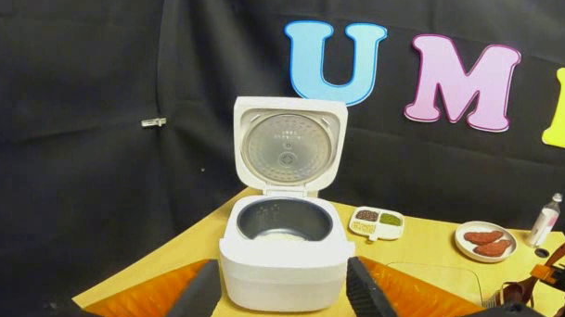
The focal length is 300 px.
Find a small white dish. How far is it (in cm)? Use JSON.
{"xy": [475, 225], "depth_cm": 73.4}
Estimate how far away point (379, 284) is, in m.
0.111
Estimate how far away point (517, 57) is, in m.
0.684
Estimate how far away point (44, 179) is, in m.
0.667
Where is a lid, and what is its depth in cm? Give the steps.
Location: (289, 128)
Edge pixels: (235, 144), (340, 147)
Apparent span = √((340 − 235)² + (147 − 144)²) = 105 px
True span ≈ 23.5 cm
Depth = focal length × true span ÷ apparent span = 300 × 23.5 ÷ 105 = 67.1 cm
